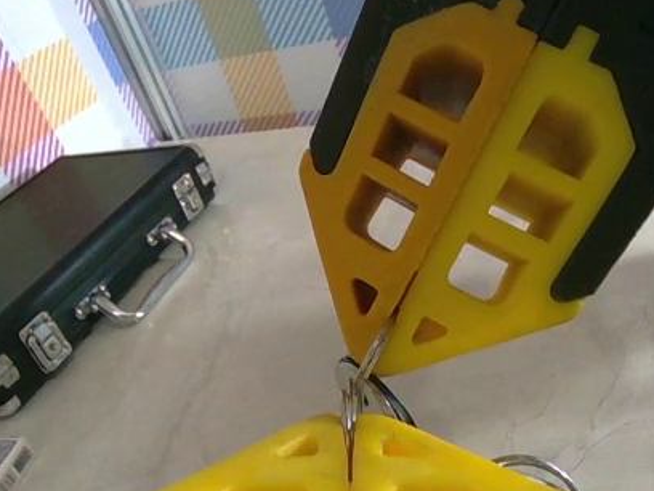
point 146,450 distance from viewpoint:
39.3 centimeters
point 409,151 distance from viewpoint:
11.2 centimeters
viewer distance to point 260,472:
7.5 centimeters
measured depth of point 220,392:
41.7 centimeters
